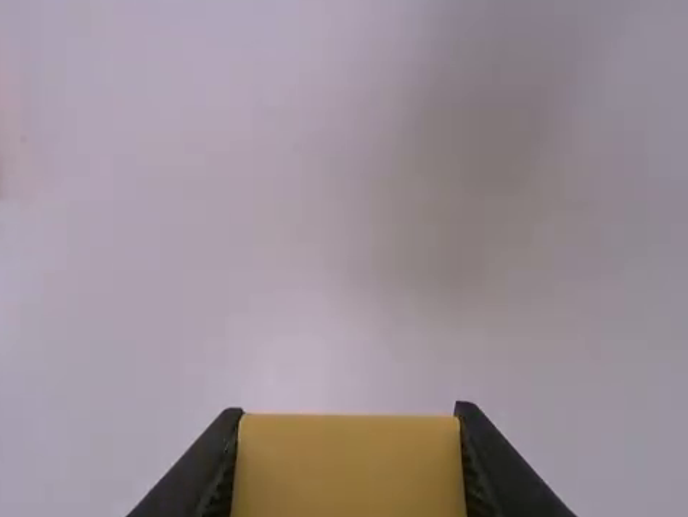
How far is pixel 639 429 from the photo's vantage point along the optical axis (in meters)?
0.169

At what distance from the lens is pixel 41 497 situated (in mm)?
250

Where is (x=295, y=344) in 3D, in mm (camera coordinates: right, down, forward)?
(-15, 27, 179)

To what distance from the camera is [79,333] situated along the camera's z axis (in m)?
0.197

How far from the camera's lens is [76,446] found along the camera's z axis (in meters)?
0.228

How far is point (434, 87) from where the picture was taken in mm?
133

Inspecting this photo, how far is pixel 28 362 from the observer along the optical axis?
21.0 cm

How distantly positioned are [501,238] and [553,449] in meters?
0.075

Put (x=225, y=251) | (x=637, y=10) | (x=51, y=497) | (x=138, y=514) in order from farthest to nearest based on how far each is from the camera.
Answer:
(x=51, y=497) → (x=225, y=251) → (x=637, y=10) → (x=138, y=514)

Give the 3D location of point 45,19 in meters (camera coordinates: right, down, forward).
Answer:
(-0.077, -0.062, 0.144)

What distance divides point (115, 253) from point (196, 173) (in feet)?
0.138

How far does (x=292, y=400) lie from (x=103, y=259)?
0.248 feet

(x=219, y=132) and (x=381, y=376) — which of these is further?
(x=381, y=376)

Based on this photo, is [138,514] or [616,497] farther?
[616,497]

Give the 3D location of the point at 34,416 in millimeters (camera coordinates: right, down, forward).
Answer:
(-121, 61, 224)

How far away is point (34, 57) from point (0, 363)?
12.2 cm

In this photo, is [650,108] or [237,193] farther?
[237,193]

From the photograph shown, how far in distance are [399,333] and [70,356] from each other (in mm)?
119

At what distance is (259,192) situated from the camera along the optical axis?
0.512 ft

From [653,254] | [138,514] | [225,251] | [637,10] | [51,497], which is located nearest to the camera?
[138,514]

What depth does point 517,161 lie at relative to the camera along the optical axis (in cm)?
13.8

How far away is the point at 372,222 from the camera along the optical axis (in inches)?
6.05

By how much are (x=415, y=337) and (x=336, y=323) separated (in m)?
0.024
